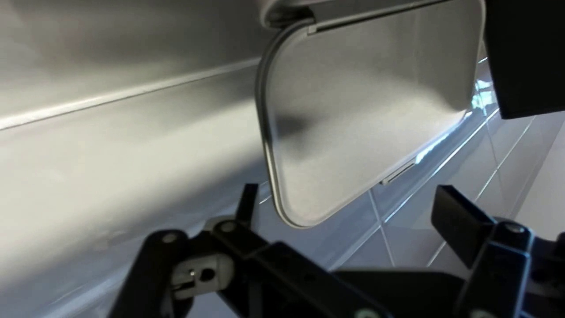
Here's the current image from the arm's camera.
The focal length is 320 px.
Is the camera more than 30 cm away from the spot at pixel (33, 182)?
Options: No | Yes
No
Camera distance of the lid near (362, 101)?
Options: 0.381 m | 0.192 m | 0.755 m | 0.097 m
0.192 m
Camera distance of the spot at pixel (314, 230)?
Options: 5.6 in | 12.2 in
12.2 in
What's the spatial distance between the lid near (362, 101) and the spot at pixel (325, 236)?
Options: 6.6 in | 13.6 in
6.6 in
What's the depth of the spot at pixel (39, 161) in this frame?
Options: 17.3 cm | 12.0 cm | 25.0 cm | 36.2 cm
17.3 cm
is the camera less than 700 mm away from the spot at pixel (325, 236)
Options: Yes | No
Yes
